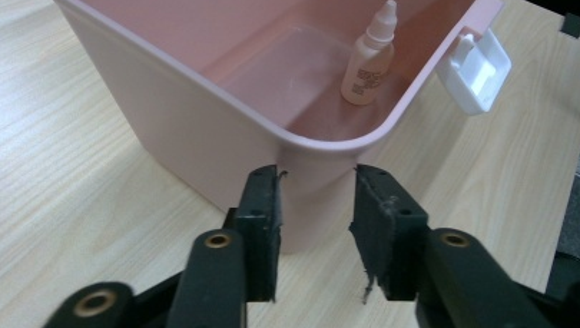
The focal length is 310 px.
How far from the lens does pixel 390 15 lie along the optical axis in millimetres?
209

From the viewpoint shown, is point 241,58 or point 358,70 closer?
point 358,70

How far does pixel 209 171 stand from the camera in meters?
0.154

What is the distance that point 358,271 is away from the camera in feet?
0.621

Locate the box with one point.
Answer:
[166,116]

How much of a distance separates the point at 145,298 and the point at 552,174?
0.304m

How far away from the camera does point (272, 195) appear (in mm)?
78

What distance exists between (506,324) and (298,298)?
14.4cm

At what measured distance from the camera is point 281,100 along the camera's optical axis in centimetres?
26.0

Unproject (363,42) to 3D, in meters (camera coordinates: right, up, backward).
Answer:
(0.054, 0.090, -0.229)

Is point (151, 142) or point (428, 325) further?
point (151, 142)

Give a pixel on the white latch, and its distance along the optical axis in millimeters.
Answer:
[477,63], 141 millimeters

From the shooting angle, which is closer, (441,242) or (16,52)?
(441,242)

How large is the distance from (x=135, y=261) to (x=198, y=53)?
15.6cm

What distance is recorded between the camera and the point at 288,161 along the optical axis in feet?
0.279

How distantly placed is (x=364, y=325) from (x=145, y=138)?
0.567ft

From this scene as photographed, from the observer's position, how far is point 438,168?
0.238 meters

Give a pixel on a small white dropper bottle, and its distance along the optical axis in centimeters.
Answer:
[368,56], 22.8 centimeters

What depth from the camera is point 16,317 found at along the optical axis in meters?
0.162

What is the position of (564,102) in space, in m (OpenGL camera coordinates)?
(0.265, 0.059, -0.297)
